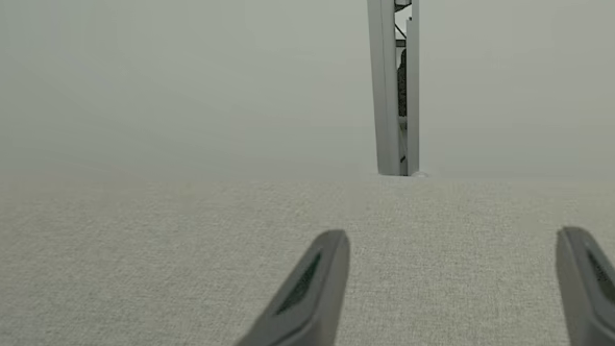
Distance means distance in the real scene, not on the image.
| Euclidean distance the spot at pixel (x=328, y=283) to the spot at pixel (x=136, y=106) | 716mm |
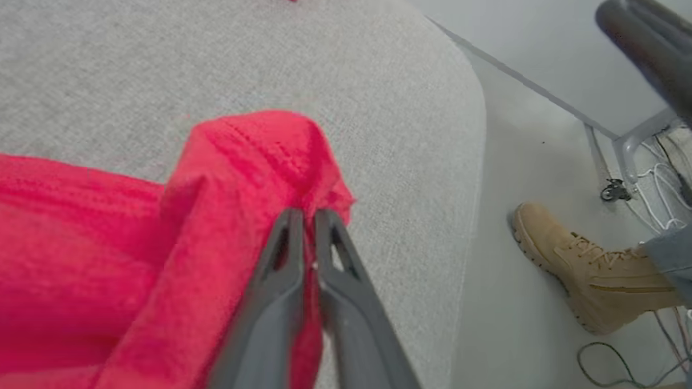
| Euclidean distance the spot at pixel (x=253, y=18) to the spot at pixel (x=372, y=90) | 89mm |
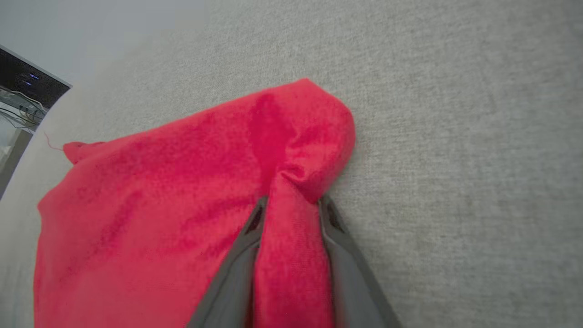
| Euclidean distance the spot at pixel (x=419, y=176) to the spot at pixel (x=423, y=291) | 44mm |
